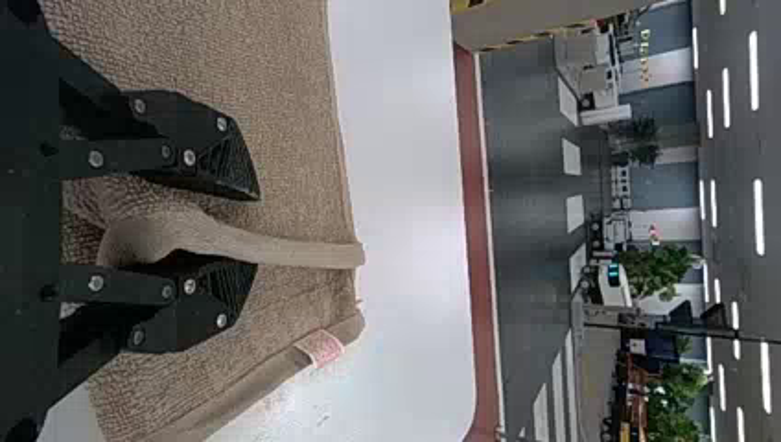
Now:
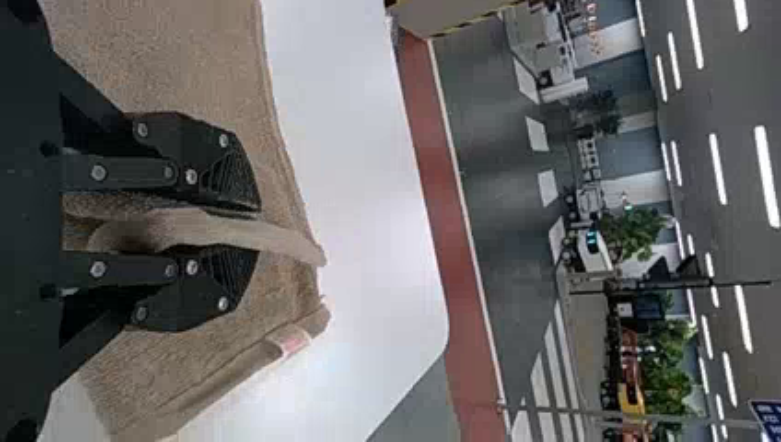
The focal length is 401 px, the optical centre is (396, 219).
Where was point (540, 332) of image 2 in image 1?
[548, 361]
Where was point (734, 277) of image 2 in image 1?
[760, 332]
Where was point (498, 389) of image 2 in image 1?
[499, 416]
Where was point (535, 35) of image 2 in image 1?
[583, 57]
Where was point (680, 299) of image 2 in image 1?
[698, 344]
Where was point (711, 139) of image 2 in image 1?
[756, 185]
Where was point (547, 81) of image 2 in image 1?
[590, 104]
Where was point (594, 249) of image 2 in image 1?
[614, 282]
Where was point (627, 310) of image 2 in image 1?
[639, 347]
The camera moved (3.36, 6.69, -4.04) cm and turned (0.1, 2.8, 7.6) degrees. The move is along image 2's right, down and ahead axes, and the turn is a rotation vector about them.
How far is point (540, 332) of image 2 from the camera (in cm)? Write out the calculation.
In image 1: (548, 361)
Lens distortion: small
With the camera's turn undone = (548, 361) rotated by (-0.1, -2.8, -7.6) degrees = (543, 340)
Shift in y = 340 - 332 = 8 px, too small to triangulate
Depth by eye: about 478.0 cm
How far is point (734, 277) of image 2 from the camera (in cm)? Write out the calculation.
In image 1: (760, 332)
Lens distortion: small
With the camera's turn undone = (760, 332) rotated by (-0.1, -2.8, -7.6) degrees = (737, 282)
Shift in y = 282 - 277 = 5 px, too small to triangulate
Depth by eye: about 735.2 cm
